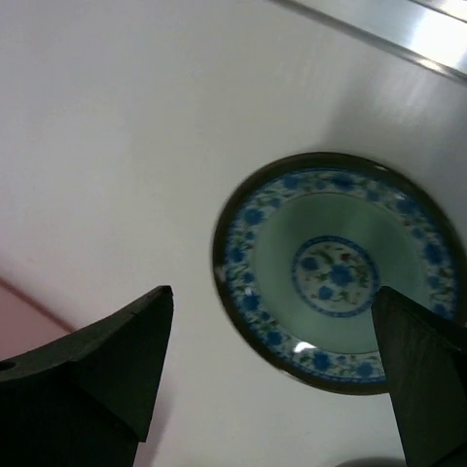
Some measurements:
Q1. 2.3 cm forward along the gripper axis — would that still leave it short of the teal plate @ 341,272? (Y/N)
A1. Y

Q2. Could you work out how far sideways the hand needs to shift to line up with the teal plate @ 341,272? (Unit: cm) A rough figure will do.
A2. Right: 4 cm

